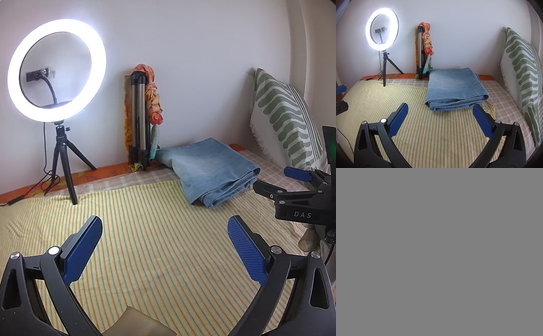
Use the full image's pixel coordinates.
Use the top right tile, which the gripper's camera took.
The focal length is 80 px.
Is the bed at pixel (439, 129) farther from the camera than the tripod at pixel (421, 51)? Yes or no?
no
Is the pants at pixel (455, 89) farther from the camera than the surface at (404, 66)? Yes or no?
no
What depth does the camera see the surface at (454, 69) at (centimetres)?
Approximately 53 centimetres.
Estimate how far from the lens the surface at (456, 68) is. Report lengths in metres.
Maybe 0.53 metres.
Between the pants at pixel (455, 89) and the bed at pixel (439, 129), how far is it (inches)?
~7 inches
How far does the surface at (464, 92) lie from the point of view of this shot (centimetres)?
Looks like 31 centimetres.
